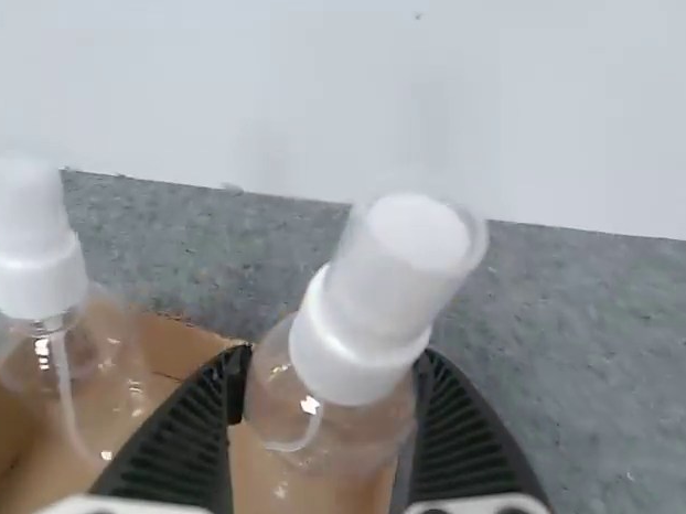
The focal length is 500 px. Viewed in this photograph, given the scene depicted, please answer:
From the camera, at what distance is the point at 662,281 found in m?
0.392

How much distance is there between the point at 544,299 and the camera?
0.380 metres

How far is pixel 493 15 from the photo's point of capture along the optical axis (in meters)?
0.300

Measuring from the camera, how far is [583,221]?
0.433 metres

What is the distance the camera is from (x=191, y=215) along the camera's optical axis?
0.400m

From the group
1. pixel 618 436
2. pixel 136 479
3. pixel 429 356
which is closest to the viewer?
pixel 136 479

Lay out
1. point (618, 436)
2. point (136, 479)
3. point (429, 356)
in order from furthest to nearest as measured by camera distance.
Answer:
point (618, 436), point (429, 356), point (136, 479)

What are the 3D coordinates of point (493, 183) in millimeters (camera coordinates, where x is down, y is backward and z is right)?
(-61, -412, 125)

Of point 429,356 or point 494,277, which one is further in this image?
point 494,277

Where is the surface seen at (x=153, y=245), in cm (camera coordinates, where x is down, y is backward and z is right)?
(-0.9, -37.6, -14.2)

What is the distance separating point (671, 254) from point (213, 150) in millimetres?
384

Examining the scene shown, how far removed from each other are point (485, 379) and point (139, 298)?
24.2 cm

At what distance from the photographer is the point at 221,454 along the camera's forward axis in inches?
3.56

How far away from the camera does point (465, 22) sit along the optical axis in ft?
1.001

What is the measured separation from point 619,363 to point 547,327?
51 mm

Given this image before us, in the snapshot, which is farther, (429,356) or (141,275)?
(141,275)

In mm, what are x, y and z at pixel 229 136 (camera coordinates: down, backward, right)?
(-93, -385, -87)

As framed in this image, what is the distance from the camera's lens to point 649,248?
413 millimetres

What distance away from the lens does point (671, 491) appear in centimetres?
28.4

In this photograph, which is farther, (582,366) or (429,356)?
(582,366)

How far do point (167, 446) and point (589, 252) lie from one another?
40.1 centimetres

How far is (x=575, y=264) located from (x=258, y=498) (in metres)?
0.297

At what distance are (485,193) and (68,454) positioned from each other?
34.6cm
